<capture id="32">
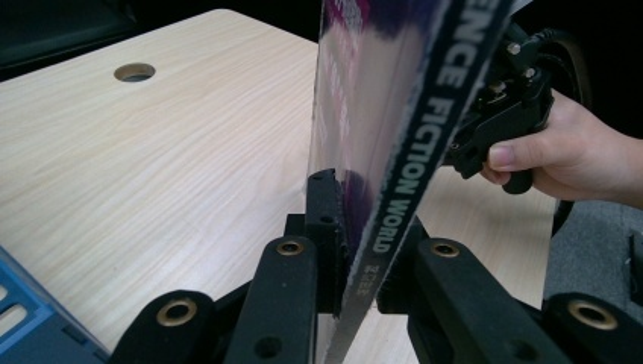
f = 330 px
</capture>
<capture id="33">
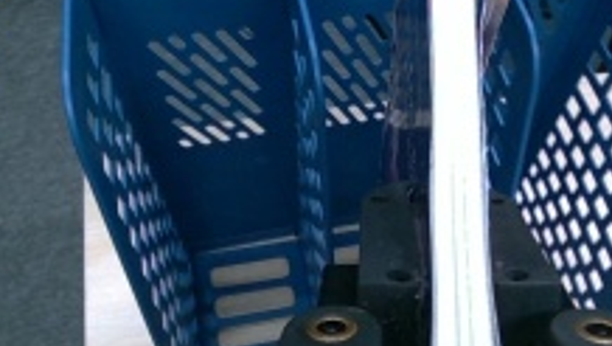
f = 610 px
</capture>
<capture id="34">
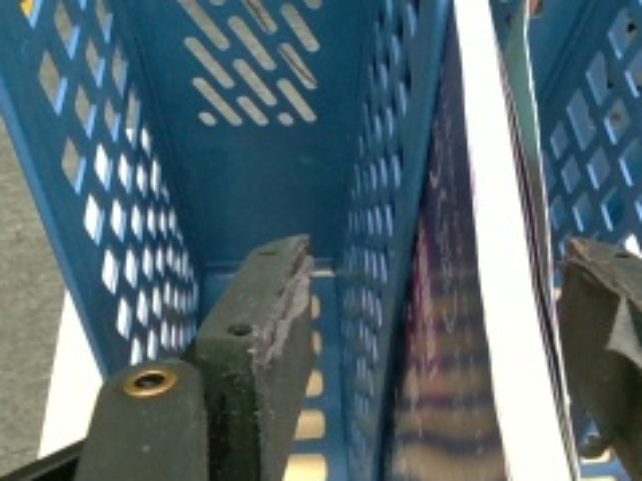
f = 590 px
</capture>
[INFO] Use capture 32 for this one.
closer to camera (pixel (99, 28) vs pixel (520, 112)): Pixel (520, 112)
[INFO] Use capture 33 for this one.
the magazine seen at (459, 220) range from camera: 0.075 m
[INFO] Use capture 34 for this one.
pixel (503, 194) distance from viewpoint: 0.086 m
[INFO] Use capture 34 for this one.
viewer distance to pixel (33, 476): 0.068 m
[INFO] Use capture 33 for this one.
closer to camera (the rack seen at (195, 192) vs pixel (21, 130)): The rack seen at (195, 192)
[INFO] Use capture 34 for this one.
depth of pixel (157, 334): 0.237 m
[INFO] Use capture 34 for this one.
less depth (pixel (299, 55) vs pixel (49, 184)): Pixel (49, 184)
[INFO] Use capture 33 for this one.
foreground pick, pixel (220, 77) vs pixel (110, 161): Pixel (110, 161)
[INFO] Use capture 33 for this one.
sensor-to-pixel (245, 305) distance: 0.457 m
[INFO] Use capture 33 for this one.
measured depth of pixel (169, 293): 0.333 m
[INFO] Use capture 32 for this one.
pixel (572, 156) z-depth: 0.219 m
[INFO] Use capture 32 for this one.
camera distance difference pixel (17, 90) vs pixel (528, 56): 0.181 m
